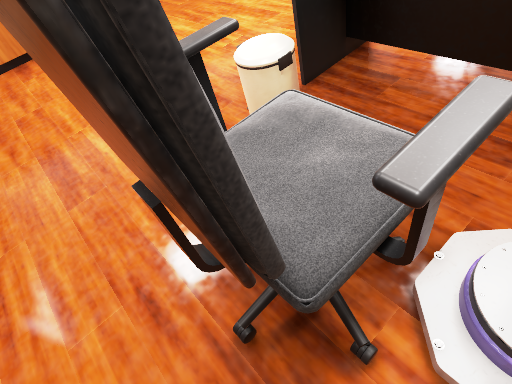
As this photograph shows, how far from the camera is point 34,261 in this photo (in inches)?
50.64

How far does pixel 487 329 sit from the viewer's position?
69.7cm

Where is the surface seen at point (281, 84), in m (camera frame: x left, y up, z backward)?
(-0.102, 0.431, -1.290)

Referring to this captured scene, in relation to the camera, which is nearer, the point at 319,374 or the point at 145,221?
the point at 319,374

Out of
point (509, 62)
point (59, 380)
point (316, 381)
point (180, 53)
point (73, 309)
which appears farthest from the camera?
point (509, 62)

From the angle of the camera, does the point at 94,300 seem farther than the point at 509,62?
No

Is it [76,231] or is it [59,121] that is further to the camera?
[59,121]

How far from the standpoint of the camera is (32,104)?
2318mm

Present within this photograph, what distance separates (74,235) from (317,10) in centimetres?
148.6

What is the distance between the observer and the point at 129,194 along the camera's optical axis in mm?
1433

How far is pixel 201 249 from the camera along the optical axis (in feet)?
2.10

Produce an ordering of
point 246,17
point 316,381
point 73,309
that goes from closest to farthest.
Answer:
1. point 316,381
2. point 73,309
3. point 246,17

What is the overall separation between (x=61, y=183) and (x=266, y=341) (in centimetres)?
130.3

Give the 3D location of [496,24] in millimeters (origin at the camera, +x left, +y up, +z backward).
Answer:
(-902, 628, -1205)

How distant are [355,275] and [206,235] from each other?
0.78m

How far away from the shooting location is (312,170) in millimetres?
639

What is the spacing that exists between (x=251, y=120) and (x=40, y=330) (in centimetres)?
99.1

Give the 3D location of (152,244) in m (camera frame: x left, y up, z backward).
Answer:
(0.391, -0.198, -1.214)

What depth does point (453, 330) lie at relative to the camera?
2.543 feet

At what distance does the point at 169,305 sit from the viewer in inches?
40.59

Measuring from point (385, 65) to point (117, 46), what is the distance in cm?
177.8

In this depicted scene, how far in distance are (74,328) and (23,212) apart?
2.508 feet

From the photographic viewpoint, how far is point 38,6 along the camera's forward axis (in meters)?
0.14
